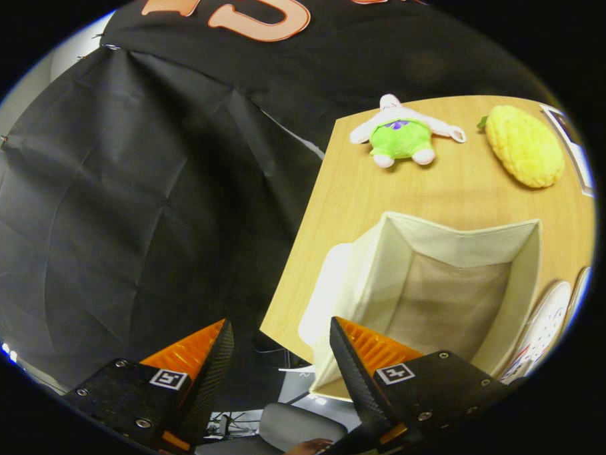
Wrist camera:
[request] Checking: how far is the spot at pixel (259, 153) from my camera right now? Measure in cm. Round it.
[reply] 95 cm
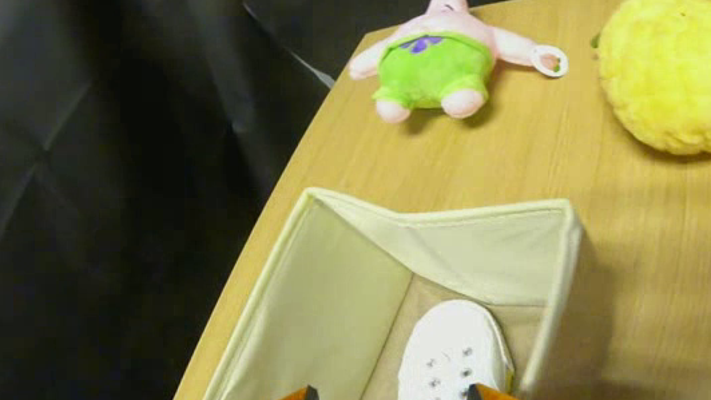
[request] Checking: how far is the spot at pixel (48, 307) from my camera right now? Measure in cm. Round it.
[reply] 73 cm
